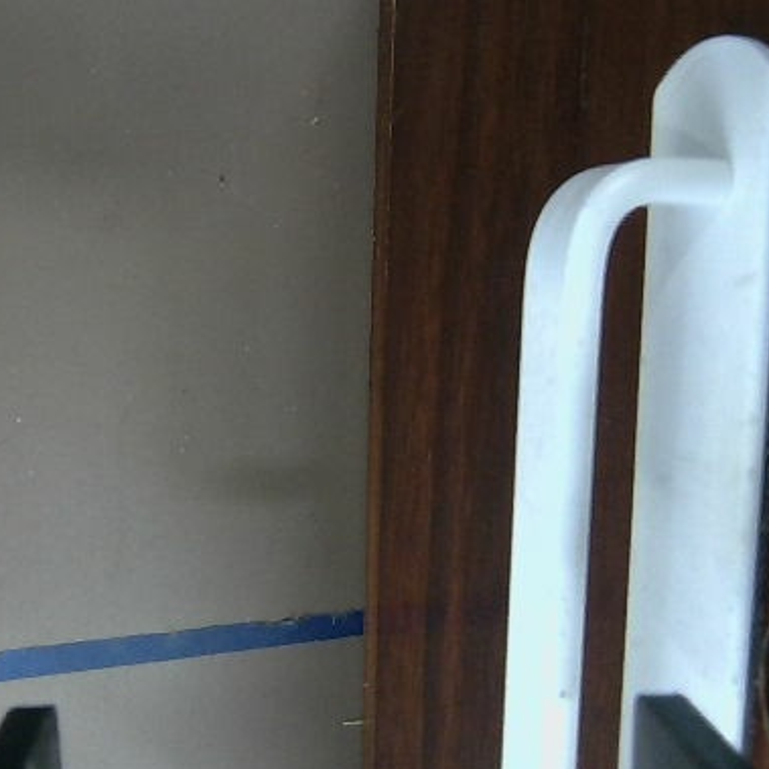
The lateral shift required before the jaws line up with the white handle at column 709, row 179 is 6.0 cm to the right.
